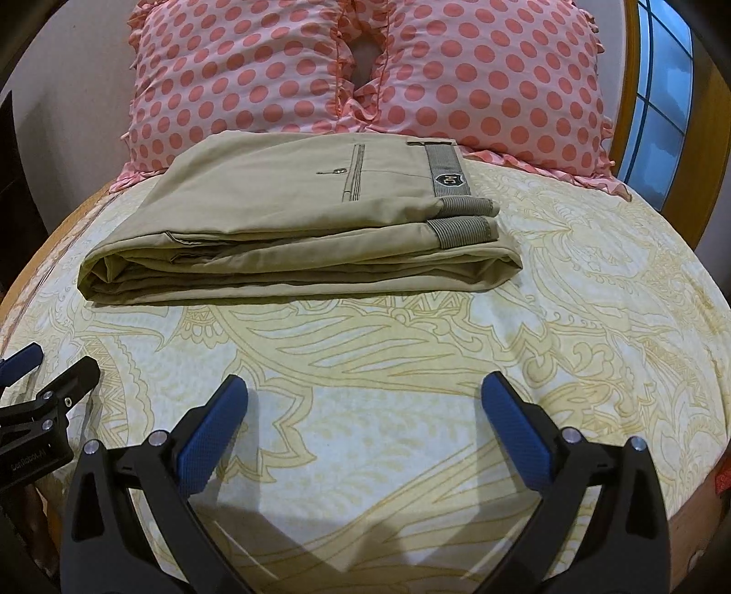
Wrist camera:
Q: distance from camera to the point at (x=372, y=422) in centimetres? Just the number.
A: 9.9
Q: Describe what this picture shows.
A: A folded khaki garment lies on a bed with a pale yellow patterned sheet, with pink polka-dot ruffled pillows behind it and black gripper fingers with blue pads in front.
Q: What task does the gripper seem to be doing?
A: Folding clothing on a bed
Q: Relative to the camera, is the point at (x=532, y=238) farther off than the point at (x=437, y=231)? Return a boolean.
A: True
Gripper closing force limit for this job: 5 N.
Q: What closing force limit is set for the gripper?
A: The gripper's closing force limit is 5 N.
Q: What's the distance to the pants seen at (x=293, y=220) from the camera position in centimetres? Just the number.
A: 13.7
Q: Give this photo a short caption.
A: Folded khaki garment on a patterned bed
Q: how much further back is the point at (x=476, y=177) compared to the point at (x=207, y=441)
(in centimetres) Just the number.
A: 20.1
